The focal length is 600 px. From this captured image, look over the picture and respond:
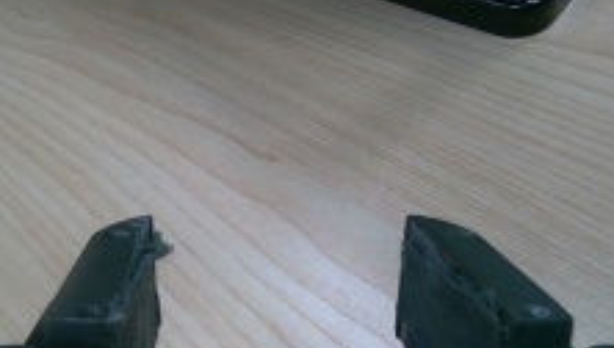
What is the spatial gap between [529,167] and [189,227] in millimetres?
108

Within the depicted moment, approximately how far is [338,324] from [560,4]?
129mm

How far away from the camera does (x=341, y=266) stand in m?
0.182

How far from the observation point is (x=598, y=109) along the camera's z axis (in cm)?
19.5

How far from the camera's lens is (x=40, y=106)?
250mm

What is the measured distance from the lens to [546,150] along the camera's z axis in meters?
0.191

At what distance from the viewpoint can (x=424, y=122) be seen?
0.205 m

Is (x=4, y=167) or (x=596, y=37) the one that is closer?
(x=596, y=37)

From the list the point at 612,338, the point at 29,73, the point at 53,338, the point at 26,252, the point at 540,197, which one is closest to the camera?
the point at 53,338

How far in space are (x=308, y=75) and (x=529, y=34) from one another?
0.075m

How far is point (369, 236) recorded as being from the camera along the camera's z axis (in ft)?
0.610

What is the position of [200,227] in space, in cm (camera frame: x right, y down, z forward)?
(-3.6, 1.8, 20.0)

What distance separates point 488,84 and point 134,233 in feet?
0.492

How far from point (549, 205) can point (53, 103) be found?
0.635 feet

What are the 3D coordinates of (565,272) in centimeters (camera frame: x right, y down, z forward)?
(6.9, 2.7, 16.9)

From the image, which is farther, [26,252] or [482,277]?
[26,252]

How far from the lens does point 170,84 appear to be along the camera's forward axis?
24.0cm

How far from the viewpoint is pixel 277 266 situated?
186mm

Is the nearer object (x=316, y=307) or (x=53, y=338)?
(x=53, y=338)

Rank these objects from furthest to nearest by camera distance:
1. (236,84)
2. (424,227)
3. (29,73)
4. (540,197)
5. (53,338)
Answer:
1. (29,73)
2. (236,84)
3. (540,197)
4. (424,227)
5. (53,338)

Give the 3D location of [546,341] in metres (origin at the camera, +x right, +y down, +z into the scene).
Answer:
(0.027, 0.019, 0.071)

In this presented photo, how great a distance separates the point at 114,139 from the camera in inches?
9.08

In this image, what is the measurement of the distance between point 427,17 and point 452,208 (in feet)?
0.264
